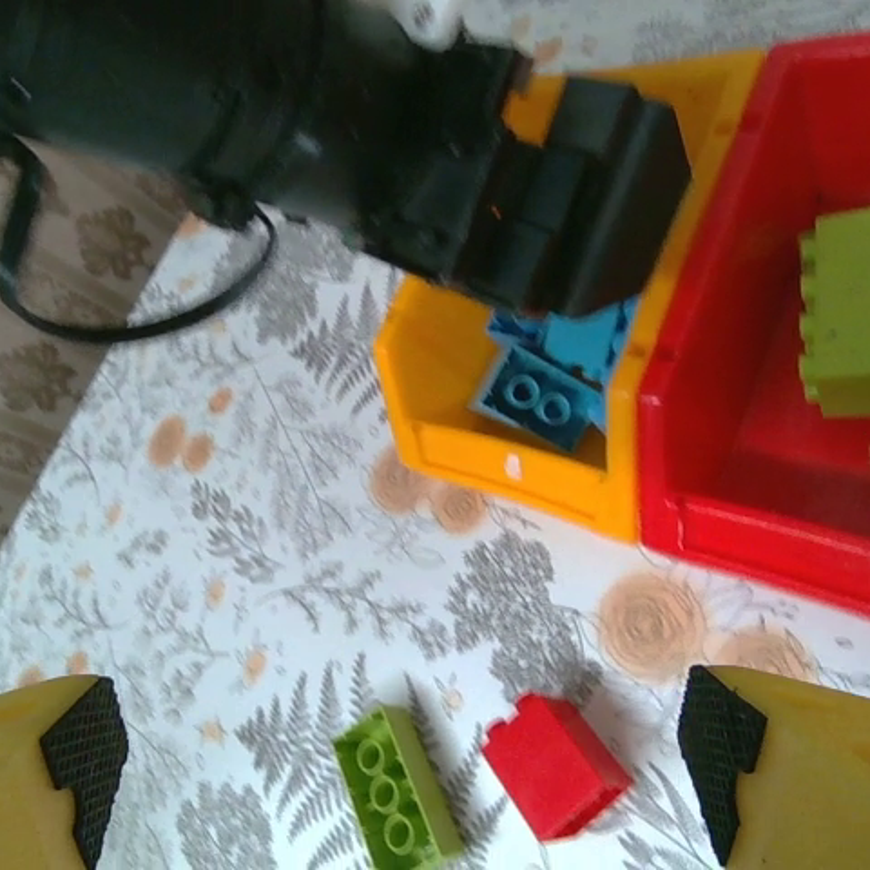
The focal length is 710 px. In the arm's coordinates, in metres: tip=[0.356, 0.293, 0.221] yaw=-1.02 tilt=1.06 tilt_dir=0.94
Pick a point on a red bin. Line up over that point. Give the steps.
Red bin: at (751, 526)
Spot straight below the gripper: (733, 772)
Gap right in the image ≈ 0.030 m
Gap up in the image ≈ 0.068 m
Image right, in the arm's axes = (cos(yaw), sin(yaw)) = (cos(-1.02), sin(-1.02)) = (0.523, -0.852)
Image up, in the arm's axes = (-sin(yaw), cos(yaw)) = (0.852, 0.523)
Move = gap right * image right + gap up * image up = 0.030 * (0.523, -0.852) + 0.068 * (0.852, 0.523) = (0.074, 0.010) m
New position = tip + move = (0.356, 0.293) + (0.074, 0.010) = (0.430, 0.303) m
Length of the move = sqrt(0.074^2 + 0.010^2) = 0.075 m
Lined up before the move (within 0.02 m)? 0.075 >= 0.02, so no
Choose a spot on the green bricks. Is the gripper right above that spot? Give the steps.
Green bricks: at (841, 299)
Spot straight below the gripper: (733, 772)
Gap right in the image ≈ 0.077 m
Gap up in the image ≈ 0.135 m
Image right, in the arm's axes = (cos(yaw), sin(yaw)) = (cos(-1.02), sin(-1.02)) = (0.523, -0.852)
Image up, in the arm's axes = (-sin(yaw), cos(yaw)) = (0.852, 0.523)
Move = gap right * image right + gap up * image up = 0.077 * (0.523, -0.852) + 0.135 * (0.852, 0.523) = (0.155, 0.005) m
New position = tip + move = (0.356, 0.293) + (0.155, 0.005) = (0.511, 0.298) m
Length of the move = sqrt(0.155^2 + 0.005^2) = 0.155 m
Lined up (within 0.02 m)? 0.155 >= 0.02, so no
